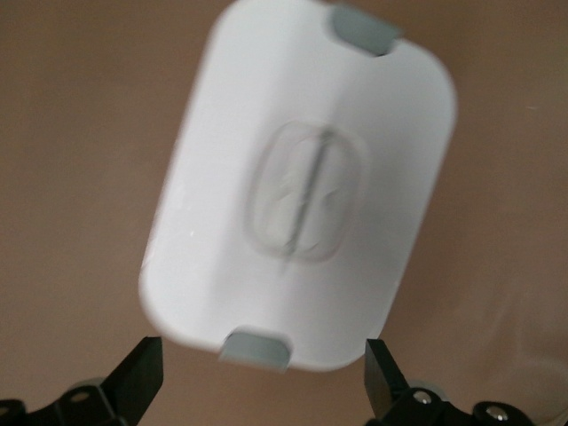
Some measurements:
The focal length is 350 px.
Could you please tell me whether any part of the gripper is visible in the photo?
Yes, black gripper parts are visible along the bottom edge.
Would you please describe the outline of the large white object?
It is a rectangle with rounded corners.
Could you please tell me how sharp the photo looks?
Blurry and soft.
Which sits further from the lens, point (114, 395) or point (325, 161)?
Point (325, 161).
